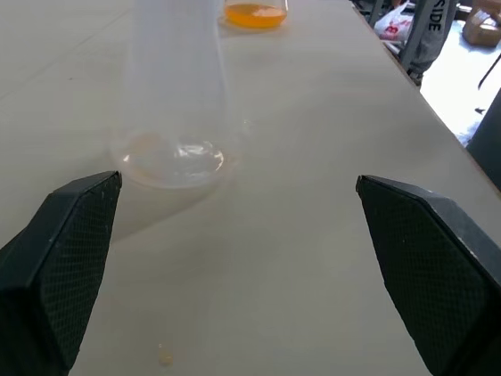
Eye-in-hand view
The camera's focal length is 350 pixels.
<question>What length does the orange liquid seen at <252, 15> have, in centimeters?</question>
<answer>8.8 centimeters</answer>
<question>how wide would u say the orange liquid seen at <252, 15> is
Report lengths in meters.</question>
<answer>0.031 meters</answer>
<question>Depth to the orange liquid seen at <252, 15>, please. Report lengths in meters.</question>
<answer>0.499 meters</answer>
